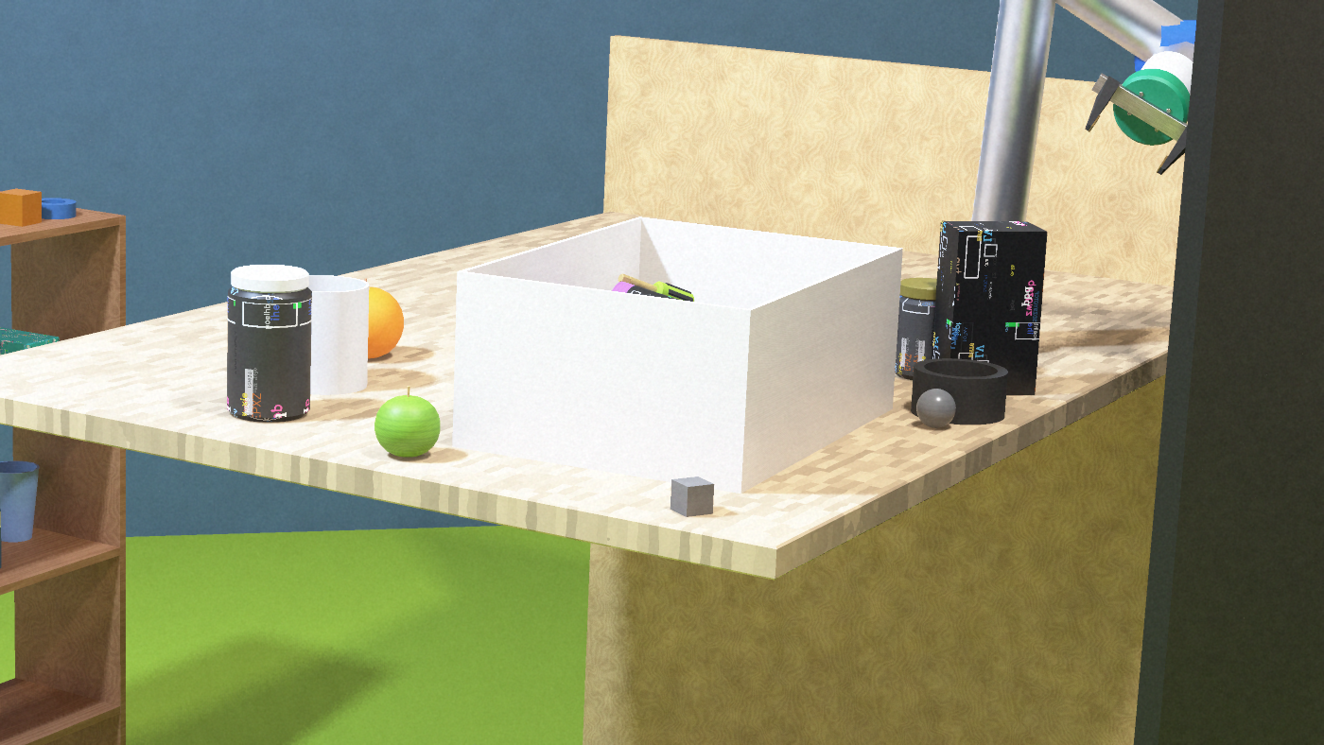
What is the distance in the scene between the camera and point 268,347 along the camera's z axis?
259.1 cm

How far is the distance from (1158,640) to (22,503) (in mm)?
1992

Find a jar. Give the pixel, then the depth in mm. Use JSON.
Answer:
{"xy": [269, 343], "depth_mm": 2591}

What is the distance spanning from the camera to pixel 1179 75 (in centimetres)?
289.5

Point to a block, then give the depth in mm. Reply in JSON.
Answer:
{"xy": [691, 496], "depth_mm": 2344}

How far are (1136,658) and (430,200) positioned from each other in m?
2.14

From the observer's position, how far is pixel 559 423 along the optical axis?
8.194 ft

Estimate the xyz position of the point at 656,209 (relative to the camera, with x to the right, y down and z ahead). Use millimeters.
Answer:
(-8, -239, 3918)

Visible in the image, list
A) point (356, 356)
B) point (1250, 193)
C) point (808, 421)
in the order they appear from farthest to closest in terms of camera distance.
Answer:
1. point (356, 356)
2. point (808, 421)
3. point (1250, 193)

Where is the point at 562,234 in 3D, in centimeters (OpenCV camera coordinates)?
(-13.9, -19.2, 373.9)

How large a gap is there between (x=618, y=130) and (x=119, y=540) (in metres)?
0.94

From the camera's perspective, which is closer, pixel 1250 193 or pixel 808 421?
pixel 1250 193

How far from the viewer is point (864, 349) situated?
2684mm

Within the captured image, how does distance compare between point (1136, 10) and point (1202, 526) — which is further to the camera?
point (1136, 10)

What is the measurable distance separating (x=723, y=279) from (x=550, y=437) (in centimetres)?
40.6

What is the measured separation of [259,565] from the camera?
518.3 centimetres

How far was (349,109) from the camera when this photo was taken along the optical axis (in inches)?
206.97

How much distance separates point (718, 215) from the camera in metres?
3.87

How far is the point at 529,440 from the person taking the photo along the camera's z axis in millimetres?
2515
